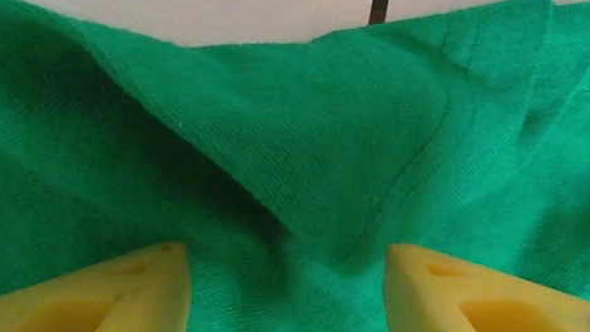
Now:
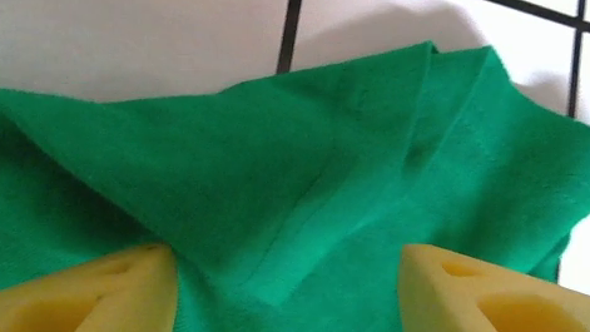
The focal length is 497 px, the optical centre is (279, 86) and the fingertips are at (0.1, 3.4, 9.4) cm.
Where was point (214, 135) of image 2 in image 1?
[316, 84]
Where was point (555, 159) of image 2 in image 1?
out of view
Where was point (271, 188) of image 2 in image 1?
[379, 149]
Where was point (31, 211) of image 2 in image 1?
[101, 167]
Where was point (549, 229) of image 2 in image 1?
out of view
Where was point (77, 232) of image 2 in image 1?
[149, 195]
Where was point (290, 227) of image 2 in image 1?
[395, 198]
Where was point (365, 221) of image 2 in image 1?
[471, 196]
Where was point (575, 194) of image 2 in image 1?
out of view
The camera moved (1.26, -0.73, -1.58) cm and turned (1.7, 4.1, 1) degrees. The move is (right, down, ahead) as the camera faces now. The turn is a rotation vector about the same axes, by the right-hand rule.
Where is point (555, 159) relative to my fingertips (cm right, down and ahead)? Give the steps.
Same point in image 1: out of view, so can't triangulate
Depth: about 14.1 cm
Right of the camera = (x - centre x) * depth / focal length = (555 - 279) * 14.1 / 497 = 7.8 cm
Down from the camera = (y - centre y) * depth / focal length = (159 - 86) * 14.1 / 497 = 2.1 cm
Offset = (right, down, depth) - fingertips = (7.8, 2.1, 14.1) - (0.1, 3.4, 9.4) = (7.7, -1.3, 4.7) cm
Is that point where the fingertips would close? no
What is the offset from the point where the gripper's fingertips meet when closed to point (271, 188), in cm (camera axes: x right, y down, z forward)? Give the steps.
Same point in image 1: (379, 149)
Lens distortion: small
With the camera's turn undone = (379, 149) rotated by (-1.7, -4.1, -1) degrees = (344, 162)
Parallax in x = 344 - 271 = 73 px
Pixels from centre = 344 - 279 = 65 px
Depth = (focal length * move right - pixels from centre * move ahead) / parallax = (497 * 1.26 - 65 * (-1.58)) / 73 = (626.22 - (-102.7)) / 73 = 728.92 / 73 = 10.0 cm
Right of the camera = (x - centre x) * depth / focal length = (271 - 279) * 10.0 / 497 = -0.2 cm
Down from the camera = (y - centre y) * depth / focal length = (188 - 86) * 10.0 / 497 = 2.1 cm
Offset = (right, down, depth) - fingertips = (-0.2, 2.1, 10.0) - (0.1, 3.4, 9.4) = (-0.3, -1.3, 0.6) cm
Is that point where the fingertips would close? maybe
